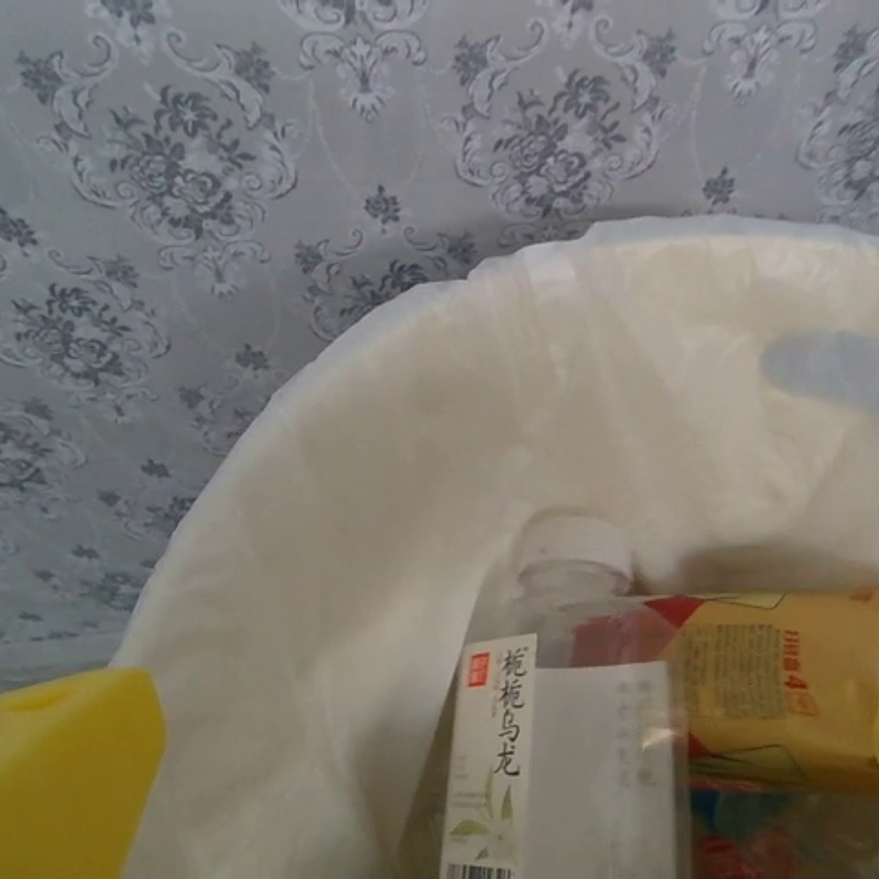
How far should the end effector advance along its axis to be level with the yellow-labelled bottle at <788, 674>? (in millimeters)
105
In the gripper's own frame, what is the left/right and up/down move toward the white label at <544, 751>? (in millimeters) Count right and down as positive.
9, 105
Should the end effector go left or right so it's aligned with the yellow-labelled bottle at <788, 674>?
right
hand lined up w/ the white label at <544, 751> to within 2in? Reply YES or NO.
NO
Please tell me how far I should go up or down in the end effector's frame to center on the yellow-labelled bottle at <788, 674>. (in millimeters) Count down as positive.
94
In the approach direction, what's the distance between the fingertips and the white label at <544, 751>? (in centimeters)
8.5
